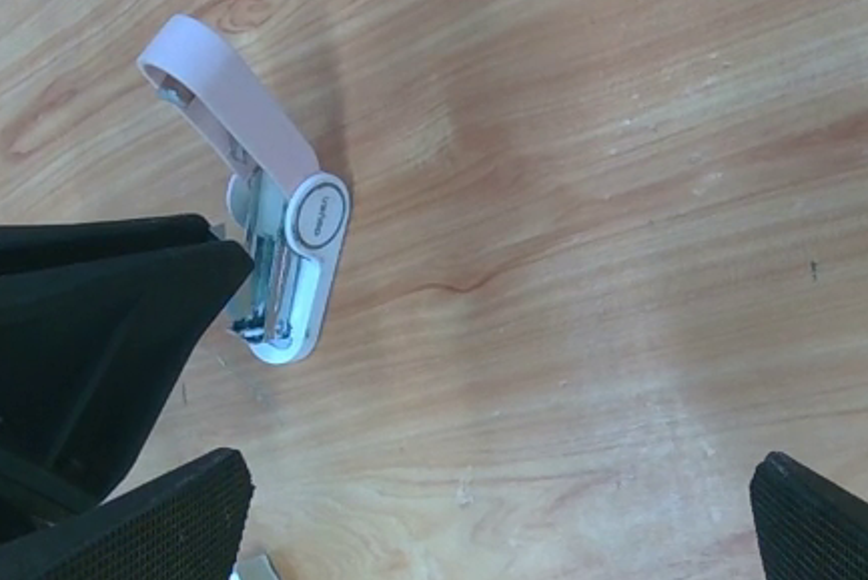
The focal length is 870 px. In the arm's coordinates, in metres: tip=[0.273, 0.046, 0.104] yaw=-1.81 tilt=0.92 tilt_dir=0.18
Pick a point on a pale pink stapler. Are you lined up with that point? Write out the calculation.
Pale pink stapler: pixel (287, 199)
Spot straight below the gripper: (671, 412)
Error right in the picture ≈ -0.109 m
Error up in the picture ≈ 0.059 m
Picture right, in the arm's axes = (cos(yaw), sin(yaw)) = (cos(-1.81), sin(-1.81)) = (-0.237, -0.972)
Picture up, in the arm's axes = (-sin(yaw), cos(yaw)) = (0.972, -0.237)
Move = error right × picture right + error up × picture up = -0.109 × (-0.237, -0.972) + 0.059 × (0.972, -0.237) = (0.083, 0.092) m
New position = tip + move = (0.273, 0.046) + (0.083, 0.092) = (0.356, 0.138) m
Distance to move = √(0.083² + 0.092²) = 0.124 m
Lined up (within 0.02 m)? 0.124 ≥ 0.02, so no
